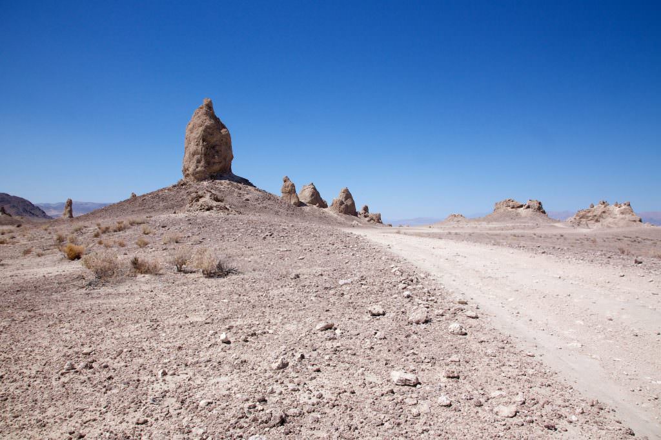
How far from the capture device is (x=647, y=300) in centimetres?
676

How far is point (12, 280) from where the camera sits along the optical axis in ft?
28.4

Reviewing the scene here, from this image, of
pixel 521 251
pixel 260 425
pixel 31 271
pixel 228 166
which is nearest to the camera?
pixel 260 425

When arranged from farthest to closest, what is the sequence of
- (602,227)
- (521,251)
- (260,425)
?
(602,227)
(521,251)
(260,425)

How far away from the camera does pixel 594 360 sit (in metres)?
4.25

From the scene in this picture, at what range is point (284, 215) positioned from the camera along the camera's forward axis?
28938 millimetres

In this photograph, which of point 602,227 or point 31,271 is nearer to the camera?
point 31,271

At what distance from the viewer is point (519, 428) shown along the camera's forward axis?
303 centimetres

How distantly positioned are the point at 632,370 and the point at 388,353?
2697 mm

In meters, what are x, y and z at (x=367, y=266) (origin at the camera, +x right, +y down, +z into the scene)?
(1.01, 1.28, 9.70)

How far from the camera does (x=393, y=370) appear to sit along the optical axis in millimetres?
3979

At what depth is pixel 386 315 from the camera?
19.0 feet

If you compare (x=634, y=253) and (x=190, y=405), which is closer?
(x=190, y=405)

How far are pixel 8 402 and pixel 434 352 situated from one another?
4615 millimetres

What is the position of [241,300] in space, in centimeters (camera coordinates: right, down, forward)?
(-167, 151, 668)

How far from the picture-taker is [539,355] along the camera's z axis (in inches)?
173

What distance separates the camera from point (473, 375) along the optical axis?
3.89 m

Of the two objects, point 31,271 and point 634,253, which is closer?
point 31,271

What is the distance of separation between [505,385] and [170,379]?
141 inches

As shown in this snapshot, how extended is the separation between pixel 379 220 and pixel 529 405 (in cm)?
4438

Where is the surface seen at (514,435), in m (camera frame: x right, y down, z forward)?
(1.52, 1.78, 2.93)

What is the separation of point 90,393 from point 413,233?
2450 cm

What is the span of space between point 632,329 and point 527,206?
49761 mm
